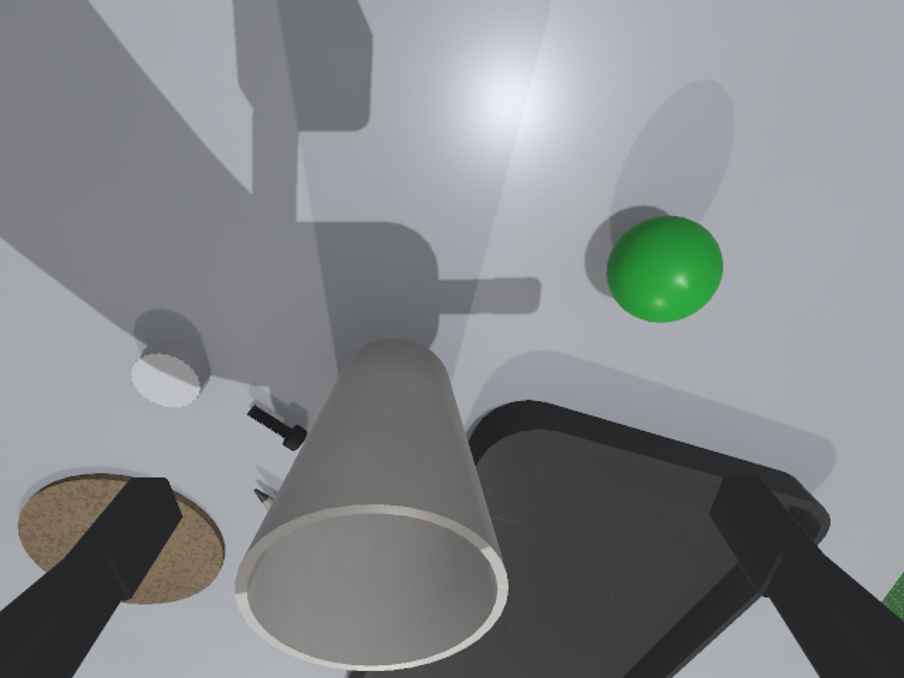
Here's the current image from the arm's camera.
How far forward of the tool tip is the surface at (586, 362), along the tool axis? 11.6cm
The cap located at (171, 373) is on the left or the right of the end effector? left
Exercise: find the lateral displacement from the fingertips to the ball. right: 7.4cm
Operator question: is the coaster located at (85, 500) to the gripper's left in this view? yes
From the tips of the fingers, how far is it to the tray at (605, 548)? 22.5cm
Relative move from jaws to the cup? left: 2.6cm, down: 7.8cm and forward: 4.2cm
What's the hand-relative offset to the surface at (585, 51)? right: 4.7cm, up: 8.6cm and forward: 11.4cm
Project the fingertip-to-ball vector onto the approach axis: how long is it? 7.9cm
